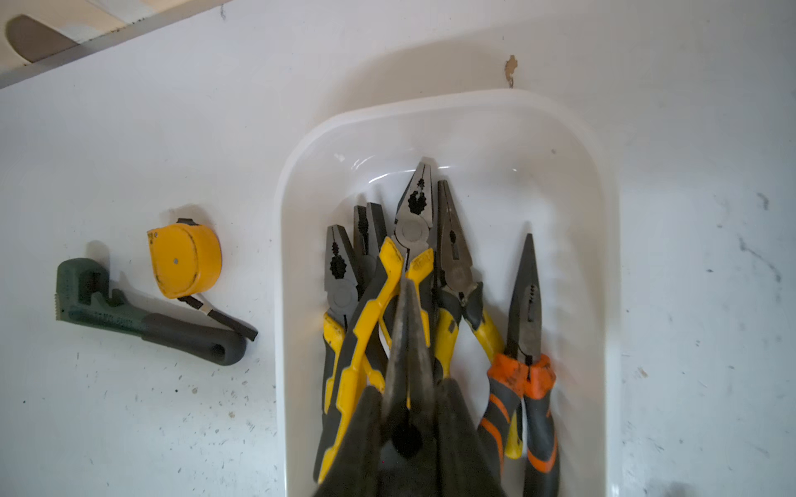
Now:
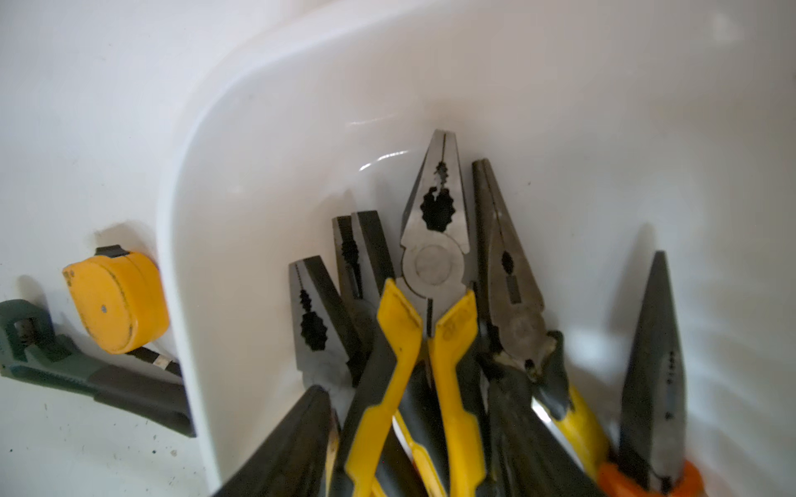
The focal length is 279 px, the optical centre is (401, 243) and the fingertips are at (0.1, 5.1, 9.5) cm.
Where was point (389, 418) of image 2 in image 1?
[380, 311]
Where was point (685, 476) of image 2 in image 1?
[541, 360]
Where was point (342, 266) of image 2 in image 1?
[357, 235]
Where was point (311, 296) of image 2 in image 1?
[339, 246]
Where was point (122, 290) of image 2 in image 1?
[196, 247]
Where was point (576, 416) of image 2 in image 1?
[485, 326]
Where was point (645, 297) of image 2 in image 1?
[522, 257]
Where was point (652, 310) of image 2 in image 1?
[521, 262]
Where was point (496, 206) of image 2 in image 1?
[449, 205]
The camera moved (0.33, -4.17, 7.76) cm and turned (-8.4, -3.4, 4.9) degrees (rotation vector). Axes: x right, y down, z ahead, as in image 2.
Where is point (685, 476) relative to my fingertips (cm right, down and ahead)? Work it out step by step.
In image 1: (541, 360)
Lens distortion: small
Corrected for the turn = (541, 360) rotated by (8.4, 3.4, -4.9) degrees = (563, 305)
Parallax in y = 305 - 476 = -171 px
Pixels from centre = 305 - 243 = 62 px
Depth = (focal length * move down - pixels from centre * move ahead) / parallax = (279 * (-4.17) - 62 * 7.76) / (-171) = (-1163.43 - 481.12) / (-171) = -1644.55 / (-171) = 9.6 cm
Right of the camera: about 9.7 cm
Down from the camera: about 7.5 cm
Offset = (right, down, depth) - fingertips = (9.7, 7.5, 9.6) - (0.1, 5.1, 9.5) = (9.6, 2.4, 0.1) cm
Would closing now pinch that exact spot? no
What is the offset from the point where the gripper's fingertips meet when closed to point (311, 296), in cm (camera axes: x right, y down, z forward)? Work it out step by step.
In image 1: (339, 246)
Lens distortion: small
Corrected for the turn = (339, 246) rotated by (8.4, 3.4, -4.9) degrees = (354, 210)
Parallax in y = 210 - 296 = -86 px
Pixels from centre = 210 - 243 = -33 px
Depth = (focal length * move down - pixels from centre * move ahead) / parallax = (279 * (-4.17) - (-33) * 7.76) / (-86) = (-1163.43 - (-256.08)) / (-86) = -907.35 / (-86) = 10.6 cm
Right of the camera = (x - centre x) * depth / focal length = (311 - 401) * 10.6 / 279 = -3.4 cm
Down from the camera = (y - centre y) * depth / focal length = (296 - 243) * 10.6 / 279 = 2.0 cm
Offset = (right, down, depth) - fingertips = (-3.4, 2.0, 10.6) - (0.1, 5.1, 9.5) = (-3.5, -3.1, 1.1) cm
Would closing now pinch that exact spot? no
